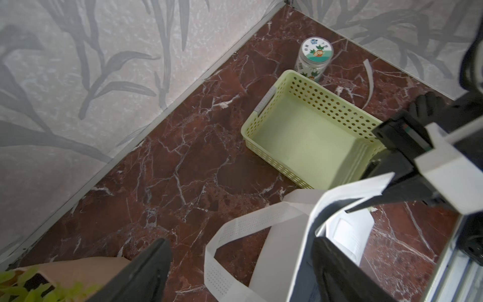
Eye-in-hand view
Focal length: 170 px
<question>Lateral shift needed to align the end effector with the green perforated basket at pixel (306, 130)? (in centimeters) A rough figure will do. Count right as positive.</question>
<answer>18</answer>
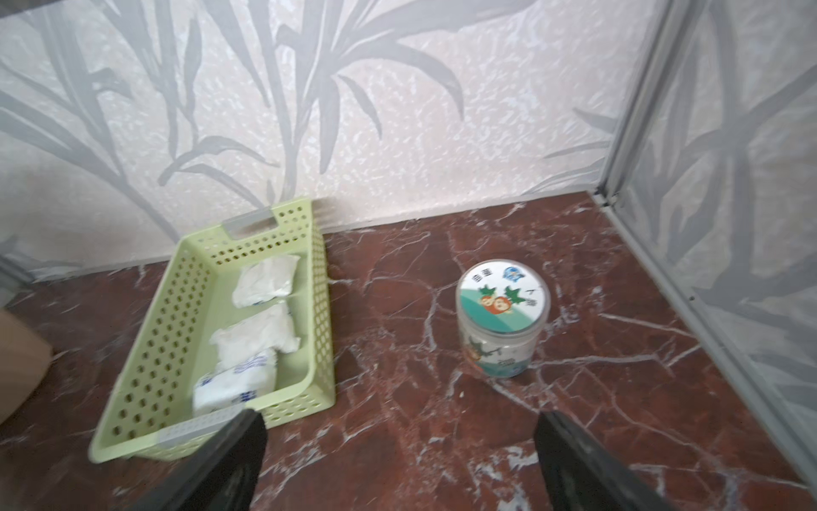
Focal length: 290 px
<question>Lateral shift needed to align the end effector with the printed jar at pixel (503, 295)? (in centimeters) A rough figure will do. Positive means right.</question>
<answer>10</answer>
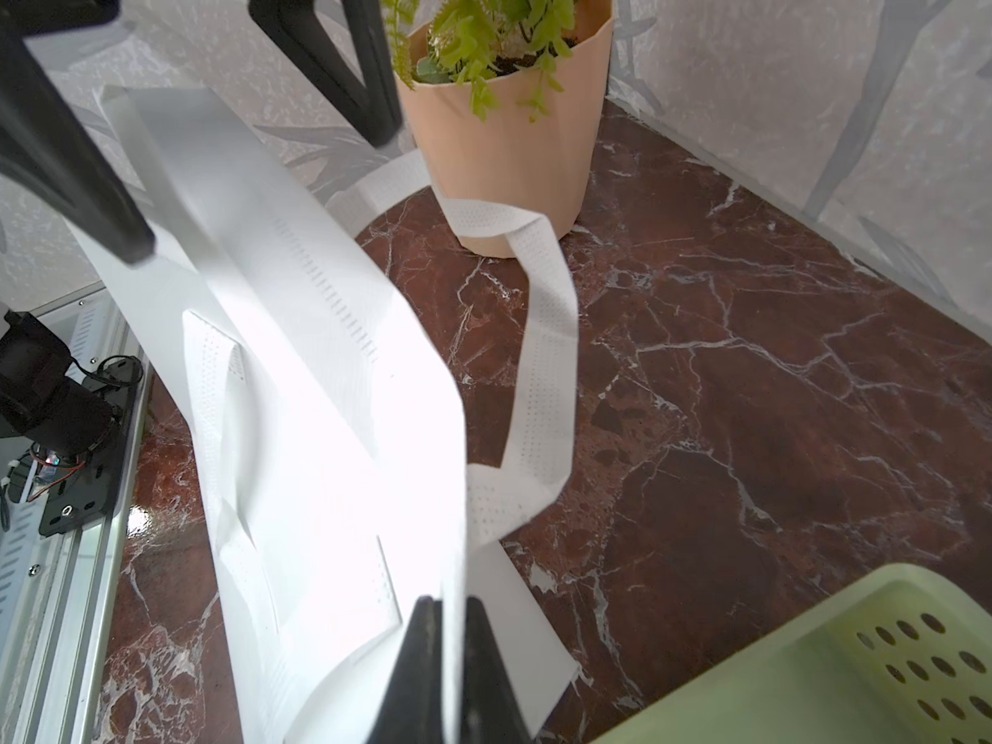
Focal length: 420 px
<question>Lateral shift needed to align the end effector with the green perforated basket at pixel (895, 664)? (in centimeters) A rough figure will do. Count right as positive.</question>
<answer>22</answer>
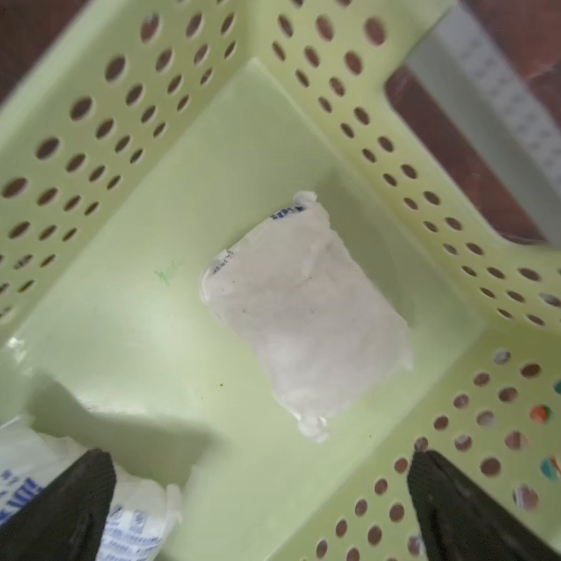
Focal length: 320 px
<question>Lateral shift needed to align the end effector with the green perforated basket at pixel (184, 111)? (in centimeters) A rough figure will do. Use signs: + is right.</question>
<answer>-4</answer>
